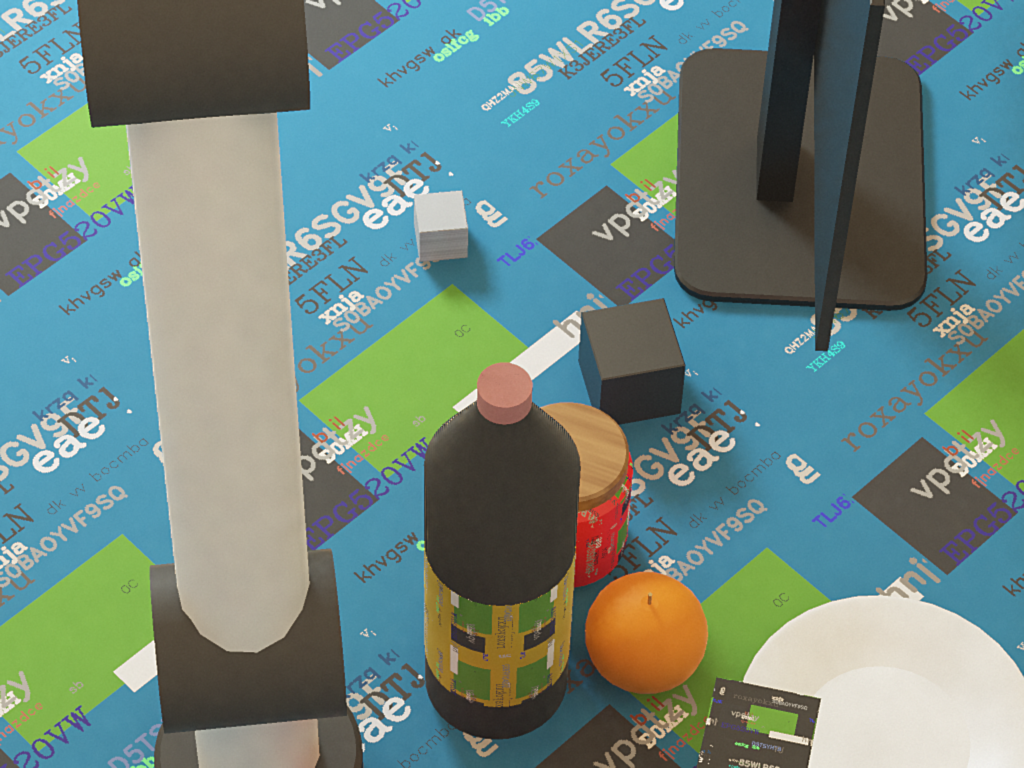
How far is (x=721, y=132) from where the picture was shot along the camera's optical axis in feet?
7.454

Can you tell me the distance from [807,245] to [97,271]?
0.478 meters

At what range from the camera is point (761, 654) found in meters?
2.014

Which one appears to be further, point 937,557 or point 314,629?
point 937,557

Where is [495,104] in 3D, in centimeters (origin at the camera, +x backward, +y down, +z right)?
(-229.6, -19.5, -1.2)

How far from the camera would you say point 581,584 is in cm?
205.8

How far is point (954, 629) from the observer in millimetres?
2030

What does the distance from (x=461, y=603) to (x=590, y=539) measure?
157 millimetres

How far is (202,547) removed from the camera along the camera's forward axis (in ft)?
5.744

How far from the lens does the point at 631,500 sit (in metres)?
2.105

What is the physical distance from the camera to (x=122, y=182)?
7.379 ft

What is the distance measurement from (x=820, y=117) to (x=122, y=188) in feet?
1.642

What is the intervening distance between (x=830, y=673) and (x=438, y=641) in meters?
0.256

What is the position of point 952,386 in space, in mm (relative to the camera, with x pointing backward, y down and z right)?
(-2162, 2, 290)

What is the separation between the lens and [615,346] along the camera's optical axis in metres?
2.107

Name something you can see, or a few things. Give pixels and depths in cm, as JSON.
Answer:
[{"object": "bottle", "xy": [499, 560], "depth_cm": 183.7}, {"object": "cube", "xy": [440, 226], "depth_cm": 219.1}]

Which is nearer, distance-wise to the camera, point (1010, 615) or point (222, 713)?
point (222, 713)

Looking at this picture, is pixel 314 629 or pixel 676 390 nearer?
pixel 314 629
